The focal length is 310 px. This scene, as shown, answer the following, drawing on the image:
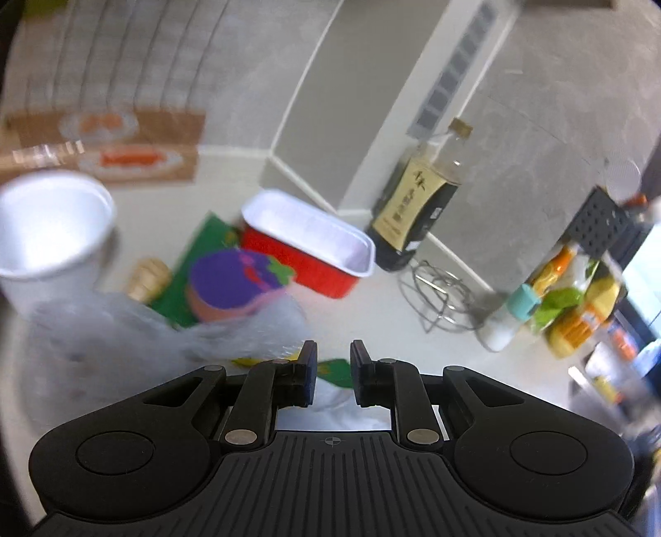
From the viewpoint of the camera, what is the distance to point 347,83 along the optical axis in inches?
15.84

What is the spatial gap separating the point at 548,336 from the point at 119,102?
3.053 feet

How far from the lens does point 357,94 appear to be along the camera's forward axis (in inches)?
15.55

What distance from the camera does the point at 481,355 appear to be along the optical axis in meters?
0.434

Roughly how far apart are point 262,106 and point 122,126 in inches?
8.96

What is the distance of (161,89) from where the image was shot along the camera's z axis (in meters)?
0.312

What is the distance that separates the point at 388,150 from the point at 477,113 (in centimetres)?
20.7

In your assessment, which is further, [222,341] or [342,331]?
[342,331]

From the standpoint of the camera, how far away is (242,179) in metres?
0.511

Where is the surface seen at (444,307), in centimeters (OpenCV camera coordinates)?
(18.0, 5.6, 47.3)

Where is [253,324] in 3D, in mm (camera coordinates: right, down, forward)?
(-59, 38, 223)

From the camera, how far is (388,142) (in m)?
0.412

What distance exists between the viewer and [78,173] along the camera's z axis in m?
0.290

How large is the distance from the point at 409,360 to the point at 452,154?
0.295m

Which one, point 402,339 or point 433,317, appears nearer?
point 402,339

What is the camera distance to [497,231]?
48.3cm

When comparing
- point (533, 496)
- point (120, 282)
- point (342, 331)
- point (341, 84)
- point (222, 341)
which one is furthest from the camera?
point (341, 84)

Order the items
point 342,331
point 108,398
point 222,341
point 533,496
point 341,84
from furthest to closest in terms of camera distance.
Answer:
1. point 341,84
2. point 342,331
3. point 222,341
4. point 108,398
5. point 533,496

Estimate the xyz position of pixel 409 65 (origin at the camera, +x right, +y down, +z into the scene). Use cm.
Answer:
(10.1, -27.5, 33.3)

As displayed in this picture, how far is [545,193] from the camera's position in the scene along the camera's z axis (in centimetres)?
41.4

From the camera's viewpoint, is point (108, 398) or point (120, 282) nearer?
point (108, 398)

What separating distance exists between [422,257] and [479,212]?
13.8 centimetres

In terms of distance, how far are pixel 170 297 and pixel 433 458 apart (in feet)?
0.854
